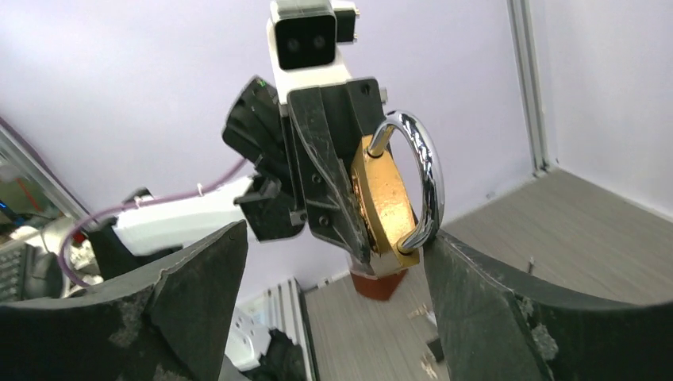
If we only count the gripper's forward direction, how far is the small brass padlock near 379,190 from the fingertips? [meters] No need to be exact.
That'd be 0.02 meters.
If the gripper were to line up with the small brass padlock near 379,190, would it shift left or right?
Right!
